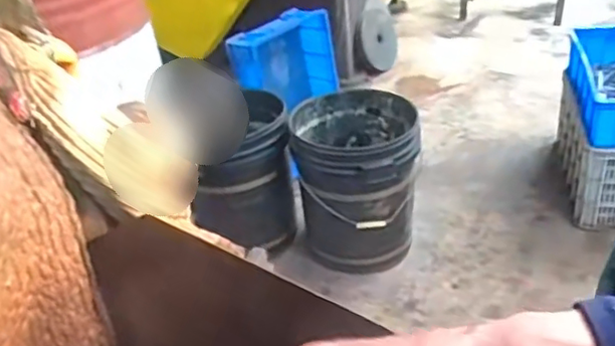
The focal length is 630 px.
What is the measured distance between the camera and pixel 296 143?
1.730 meters

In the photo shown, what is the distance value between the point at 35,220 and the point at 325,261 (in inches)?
56.88

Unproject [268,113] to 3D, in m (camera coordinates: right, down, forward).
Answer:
(-0.125, -0.193, 2.033)

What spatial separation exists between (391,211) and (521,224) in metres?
0.654

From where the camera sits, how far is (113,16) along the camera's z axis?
5.923 ft

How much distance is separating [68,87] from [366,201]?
1.261 metres

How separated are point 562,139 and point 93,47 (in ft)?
5.471

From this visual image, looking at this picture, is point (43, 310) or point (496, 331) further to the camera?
point (43, 310)

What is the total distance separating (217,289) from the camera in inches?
19.81

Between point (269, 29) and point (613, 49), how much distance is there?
1.170 m

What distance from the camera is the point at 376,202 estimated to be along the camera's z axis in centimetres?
173.8

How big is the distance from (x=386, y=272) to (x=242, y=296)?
1.396 m

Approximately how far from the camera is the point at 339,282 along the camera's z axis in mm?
1907

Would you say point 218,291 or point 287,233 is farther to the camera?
point 287,233

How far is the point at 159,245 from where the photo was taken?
0.514 meters

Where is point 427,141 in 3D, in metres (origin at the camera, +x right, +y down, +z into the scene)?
(0.486, -0.128, 2.550)

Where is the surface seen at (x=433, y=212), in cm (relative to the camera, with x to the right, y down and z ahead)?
(43.5, 13.7, 217.0)

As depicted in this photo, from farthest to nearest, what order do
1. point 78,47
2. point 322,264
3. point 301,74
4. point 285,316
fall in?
point 301,74, point 322,264, point 78,47, point 285,316

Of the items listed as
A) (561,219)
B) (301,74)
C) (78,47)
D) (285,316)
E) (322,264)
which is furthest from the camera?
(301,74)

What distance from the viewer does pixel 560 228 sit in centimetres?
214.2

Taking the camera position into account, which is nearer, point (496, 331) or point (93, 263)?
point (496, 331)

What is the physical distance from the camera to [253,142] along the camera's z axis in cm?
186.6

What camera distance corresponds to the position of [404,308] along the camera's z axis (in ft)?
5.667
